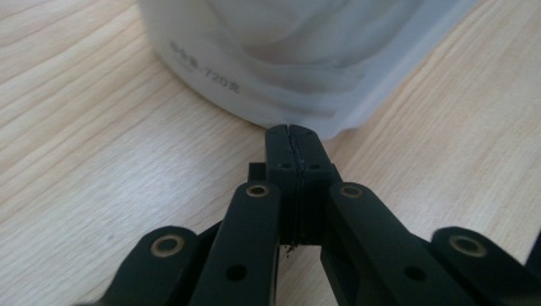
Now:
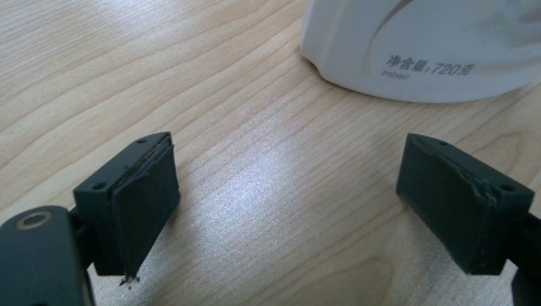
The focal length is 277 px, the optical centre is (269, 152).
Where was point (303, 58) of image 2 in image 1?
[150, 42]
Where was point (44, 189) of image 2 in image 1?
out of view
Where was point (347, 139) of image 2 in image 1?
[191, 127]
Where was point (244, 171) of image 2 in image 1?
[79, 168]
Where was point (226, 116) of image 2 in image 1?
[59, 110]
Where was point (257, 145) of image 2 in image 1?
[94, 140]
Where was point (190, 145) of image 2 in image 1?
[14, 145]
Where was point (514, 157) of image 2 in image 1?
[343, 134]
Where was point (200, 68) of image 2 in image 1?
[26, 53]
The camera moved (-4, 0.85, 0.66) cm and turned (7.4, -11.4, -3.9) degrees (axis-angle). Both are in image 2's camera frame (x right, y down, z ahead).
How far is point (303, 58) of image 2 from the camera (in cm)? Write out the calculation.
Same point in image 1: (150, 42)
Lens distortion: small
With the camera's turn undone = (150, 42) rotated by (-7.4, 11.4, 3.9) degrees = (220, 81)
Parallax in x = 220 − 303 = -83 px
Pixels from centre = 220 − 269 = -49 px
Depth = (focal length × move right − pixels from centre × move ahead) ÷ parallax = (277 × (-4) − (-49) × 0.66) ÷ (-83) = (-1108 − (-32.34)) ÷ (-83) = -1075.66 ÷ (-83) = 13.0 cm
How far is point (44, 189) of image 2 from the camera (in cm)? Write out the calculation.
Same point in image 1: out of view, so can't triangulate
Estimated depth ≈ 10.0 cm
